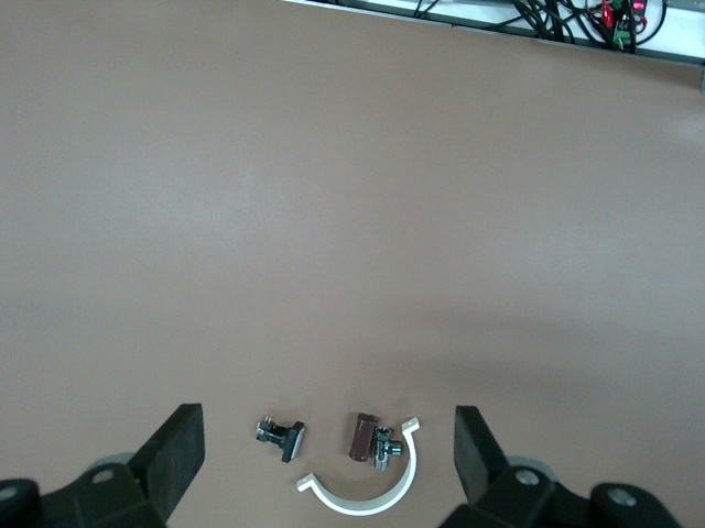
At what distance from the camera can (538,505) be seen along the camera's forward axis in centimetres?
9.4

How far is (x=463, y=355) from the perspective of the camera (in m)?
0.632

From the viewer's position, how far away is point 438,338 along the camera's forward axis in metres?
0.631

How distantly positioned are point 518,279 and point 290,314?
34.0 cm

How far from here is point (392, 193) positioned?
0.624 meters

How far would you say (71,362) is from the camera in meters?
0.627

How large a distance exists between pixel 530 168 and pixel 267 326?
451 mm

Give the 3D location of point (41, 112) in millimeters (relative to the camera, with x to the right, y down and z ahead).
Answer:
(-456, -226, 614)

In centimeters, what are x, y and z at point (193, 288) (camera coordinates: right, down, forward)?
(-23.9, 2.9, 62.5)

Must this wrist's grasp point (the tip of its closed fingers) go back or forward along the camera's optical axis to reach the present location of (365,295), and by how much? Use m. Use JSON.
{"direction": "forward", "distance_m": 0.464}

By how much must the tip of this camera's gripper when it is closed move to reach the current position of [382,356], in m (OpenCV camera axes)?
(0.050, 0.068, 0.467)

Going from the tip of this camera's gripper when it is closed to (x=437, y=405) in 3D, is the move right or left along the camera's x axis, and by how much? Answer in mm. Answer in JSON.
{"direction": "right", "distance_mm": 132}

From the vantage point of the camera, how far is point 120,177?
2.029 feet

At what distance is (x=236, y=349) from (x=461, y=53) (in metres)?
0.544

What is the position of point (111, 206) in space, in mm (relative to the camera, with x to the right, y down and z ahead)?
(-357, -91, 620)

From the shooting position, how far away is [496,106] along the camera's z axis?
62.1cm

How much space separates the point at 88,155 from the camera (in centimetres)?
61.7

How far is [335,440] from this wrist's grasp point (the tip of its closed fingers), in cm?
50.9

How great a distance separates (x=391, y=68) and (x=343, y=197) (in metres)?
0.200

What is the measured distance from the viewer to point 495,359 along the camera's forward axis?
633mm

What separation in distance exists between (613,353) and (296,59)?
63.8 cm

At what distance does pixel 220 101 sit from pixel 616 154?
1.920 feet
